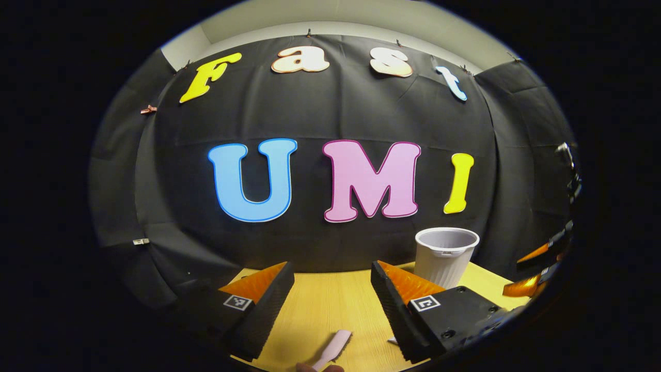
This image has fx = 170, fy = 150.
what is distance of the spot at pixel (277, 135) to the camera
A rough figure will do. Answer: 485 millimetres.
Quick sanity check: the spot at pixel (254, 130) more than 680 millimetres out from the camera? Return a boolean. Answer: False
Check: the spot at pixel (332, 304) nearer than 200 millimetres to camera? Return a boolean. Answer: False
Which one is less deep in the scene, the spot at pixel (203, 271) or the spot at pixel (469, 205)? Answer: The spot at pixel (203, 271).
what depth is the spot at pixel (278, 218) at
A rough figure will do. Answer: 531 millimetres.
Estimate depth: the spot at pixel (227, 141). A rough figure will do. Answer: 468 millimetres.
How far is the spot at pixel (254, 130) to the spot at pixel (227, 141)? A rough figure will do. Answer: 108 millimetres.
